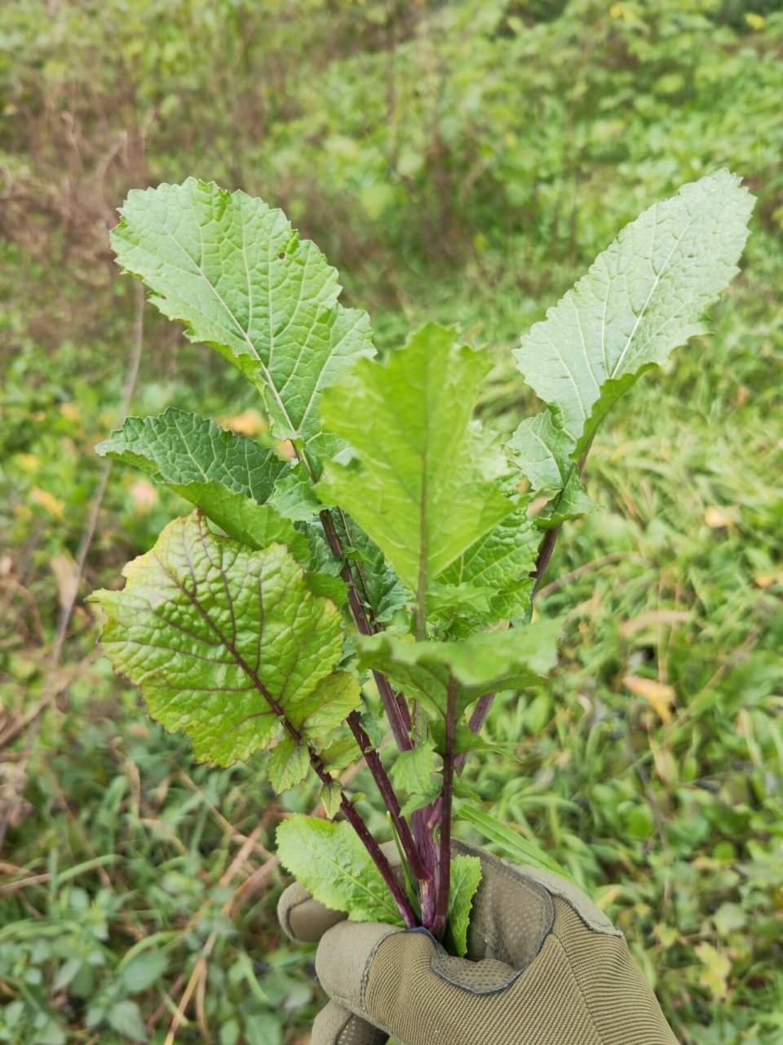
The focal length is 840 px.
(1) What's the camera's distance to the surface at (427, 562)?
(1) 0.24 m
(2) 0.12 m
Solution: (1)
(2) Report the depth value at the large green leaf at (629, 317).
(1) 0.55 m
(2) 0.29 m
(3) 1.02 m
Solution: (2)
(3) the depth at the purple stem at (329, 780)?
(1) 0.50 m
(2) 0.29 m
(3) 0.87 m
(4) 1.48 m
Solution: (2)
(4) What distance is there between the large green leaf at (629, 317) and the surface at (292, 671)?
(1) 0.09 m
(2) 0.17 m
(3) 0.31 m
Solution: (2)
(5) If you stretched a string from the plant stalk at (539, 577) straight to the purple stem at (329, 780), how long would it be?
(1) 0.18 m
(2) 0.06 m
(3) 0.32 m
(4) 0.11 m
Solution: (4)
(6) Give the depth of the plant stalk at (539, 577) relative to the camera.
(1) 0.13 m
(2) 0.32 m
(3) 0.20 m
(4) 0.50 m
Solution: (2)
